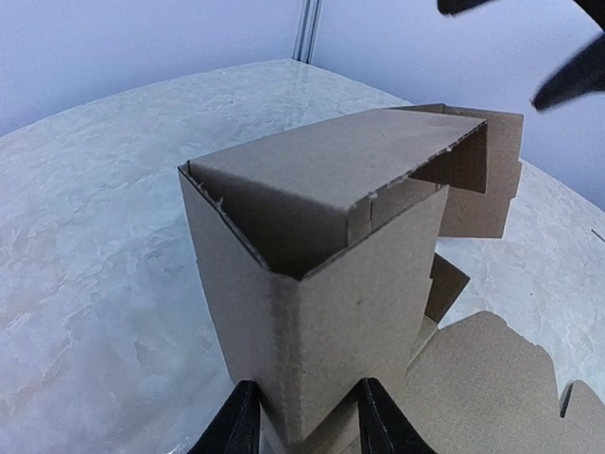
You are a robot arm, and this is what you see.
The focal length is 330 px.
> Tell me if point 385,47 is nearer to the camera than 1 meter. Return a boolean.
true
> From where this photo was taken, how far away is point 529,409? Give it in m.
~0.143 meters
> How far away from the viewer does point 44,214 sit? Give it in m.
~0.197 meters
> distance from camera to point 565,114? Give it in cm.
~41.8 centimeters
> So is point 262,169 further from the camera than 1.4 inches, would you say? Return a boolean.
true
